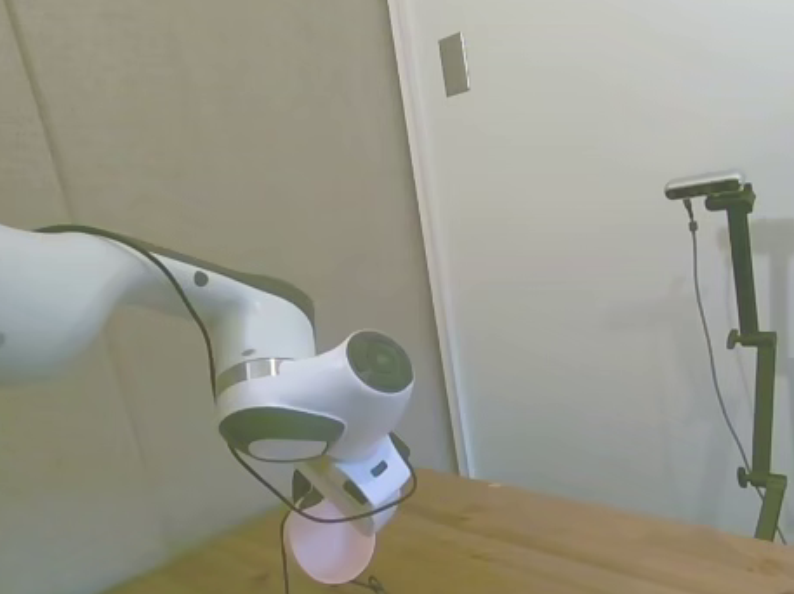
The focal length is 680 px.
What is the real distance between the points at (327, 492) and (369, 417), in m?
0.20
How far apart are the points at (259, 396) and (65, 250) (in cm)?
18.5
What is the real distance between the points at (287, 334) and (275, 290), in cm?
4.9
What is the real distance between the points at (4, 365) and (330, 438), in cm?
26.0
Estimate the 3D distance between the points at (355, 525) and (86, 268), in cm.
41.4
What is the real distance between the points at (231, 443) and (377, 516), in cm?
19.7
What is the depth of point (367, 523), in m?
0.76
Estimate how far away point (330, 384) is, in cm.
61.0
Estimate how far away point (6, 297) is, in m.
0.42
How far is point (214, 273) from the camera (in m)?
0.62
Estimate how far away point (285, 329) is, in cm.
64.2
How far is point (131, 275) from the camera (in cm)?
53.4
